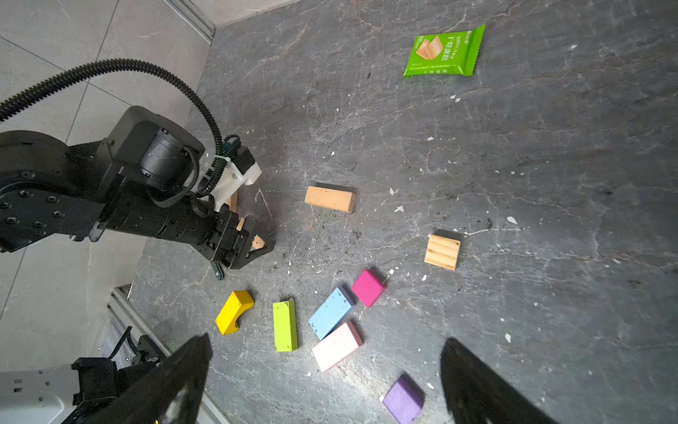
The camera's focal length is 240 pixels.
Which is smaller in the real world: the small tan cube at <443, 248> or the green snack packet at <443, 53>?
Answer: small tan cube
Relative to where the green snack packet at <443, 53> is in the frame, is the pink bar at <342, 340> up or down?
Answer: down
Where is the pink bar at <342, 340> vertically in the frame compared to the small tan cube at <443, 248>, up or down?
Answer: down
